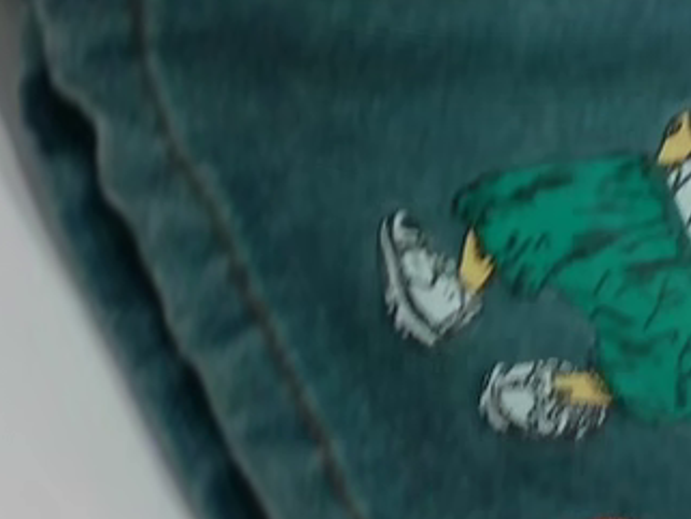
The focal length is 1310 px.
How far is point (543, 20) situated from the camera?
9.89 inches

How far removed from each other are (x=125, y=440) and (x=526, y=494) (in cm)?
6.8

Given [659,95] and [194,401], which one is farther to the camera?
[659,95]

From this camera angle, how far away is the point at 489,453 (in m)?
0.22

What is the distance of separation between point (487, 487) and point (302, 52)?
7.9cm

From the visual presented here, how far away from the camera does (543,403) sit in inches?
8.99

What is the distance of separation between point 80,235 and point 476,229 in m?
0.07

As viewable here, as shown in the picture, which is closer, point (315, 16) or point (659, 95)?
point (315, 16)

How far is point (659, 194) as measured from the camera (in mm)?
269

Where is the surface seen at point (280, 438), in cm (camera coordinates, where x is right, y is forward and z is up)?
(-1.0, 20.4, -2.8)

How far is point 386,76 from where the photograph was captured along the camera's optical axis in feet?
0.76

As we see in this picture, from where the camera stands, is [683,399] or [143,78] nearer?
[143,78]

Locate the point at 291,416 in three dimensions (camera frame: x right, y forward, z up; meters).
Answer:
(-0.008, 0.205, -0.025)

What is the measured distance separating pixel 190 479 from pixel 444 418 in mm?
44

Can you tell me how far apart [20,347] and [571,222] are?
109 mm

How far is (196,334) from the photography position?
204 mm

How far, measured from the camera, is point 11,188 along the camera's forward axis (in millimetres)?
204

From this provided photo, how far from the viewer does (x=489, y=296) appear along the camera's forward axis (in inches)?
9.15

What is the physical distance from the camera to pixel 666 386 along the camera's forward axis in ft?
0.81

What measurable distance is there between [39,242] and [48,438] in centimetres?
3.1

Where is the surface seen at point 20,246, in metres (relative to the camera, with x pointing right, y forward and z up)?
(-0.049, 0.201, 0.002)
